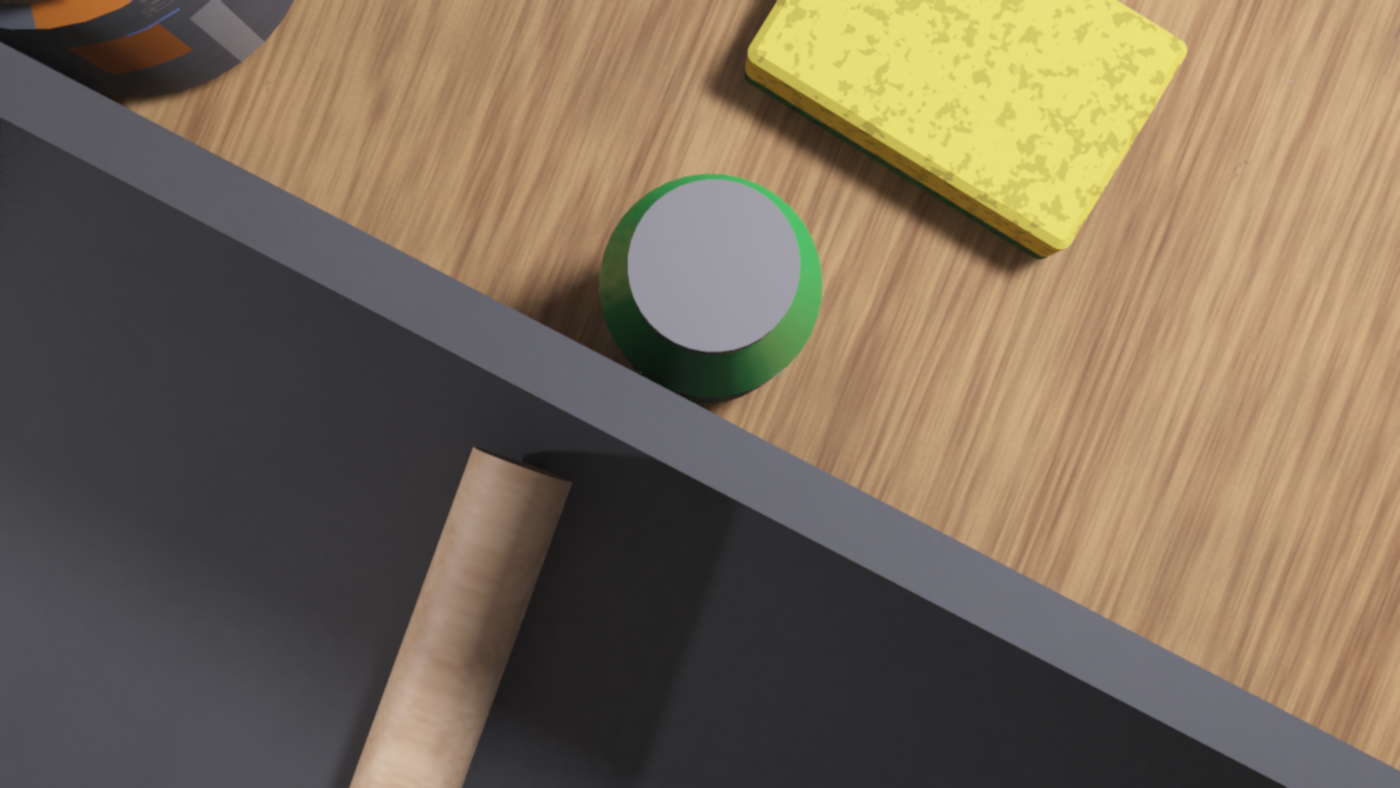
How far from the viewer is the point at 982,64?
1.329ft

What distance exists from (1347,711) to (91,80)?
0.339 meters

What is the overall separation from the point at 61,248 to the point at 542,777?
0.175 m

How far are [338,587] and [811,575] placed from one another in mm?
116

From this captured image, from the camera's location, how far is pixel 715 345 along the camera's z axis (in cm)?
30.1

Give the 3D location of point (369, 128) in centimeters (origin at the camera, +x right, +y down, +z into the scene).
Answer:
(-8.2, -6.6, 43.1)

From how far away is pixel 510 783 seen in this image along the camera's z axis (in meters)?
0.424

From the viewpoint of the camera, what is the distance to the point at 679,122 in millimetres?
432

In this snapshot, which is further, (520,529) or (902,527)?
(520,529)

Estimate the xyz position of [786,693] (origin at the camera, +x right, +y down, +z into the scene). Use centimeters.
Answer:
(2.1, 7.3, 42.5)

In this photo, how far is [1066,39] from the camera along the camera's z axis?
40.5cm

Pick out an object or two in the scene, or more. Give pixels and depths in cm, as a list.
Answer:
- bottle (710,286): 30.1 cm

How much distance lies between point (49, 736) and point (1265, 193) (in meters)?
0.328

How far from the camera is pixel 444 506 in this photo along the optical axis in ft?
1.397

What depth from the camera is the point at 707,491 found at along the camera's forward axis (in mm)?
426

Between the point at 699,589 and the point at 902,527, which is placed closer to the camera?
the point at 902,527

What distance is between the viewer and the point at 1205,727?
259mm
